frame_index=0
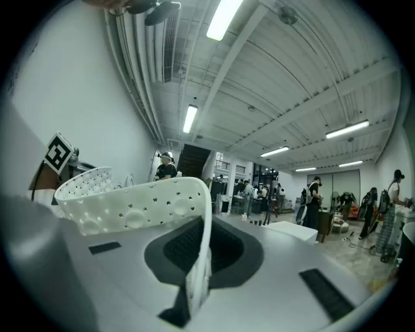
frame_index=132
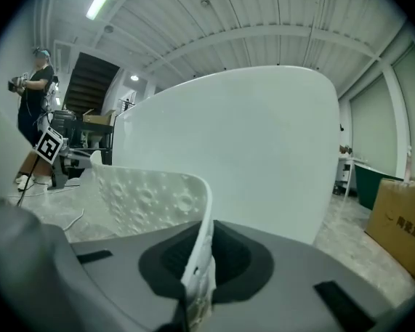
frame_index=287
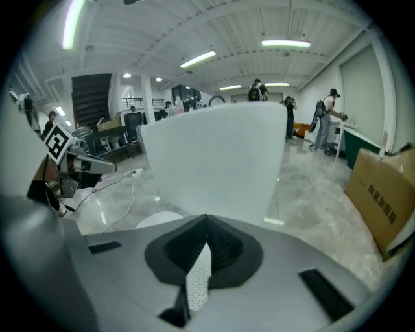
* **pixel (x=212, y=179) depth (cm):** 38
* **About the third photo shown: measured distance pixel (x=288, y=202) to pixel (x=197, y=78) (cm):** 565
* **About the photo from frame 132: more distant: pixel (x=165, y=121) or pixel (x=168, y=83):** pixel (x=168, y=83)
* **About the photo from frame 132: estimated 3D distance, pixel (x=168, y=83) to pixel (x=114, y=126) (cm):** 241
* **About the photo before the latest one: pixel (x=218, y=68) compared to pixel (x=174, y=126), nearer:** pixel (x=174, y=126)
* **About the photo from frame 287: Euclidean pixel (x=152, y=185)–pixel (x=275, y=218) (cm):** 118
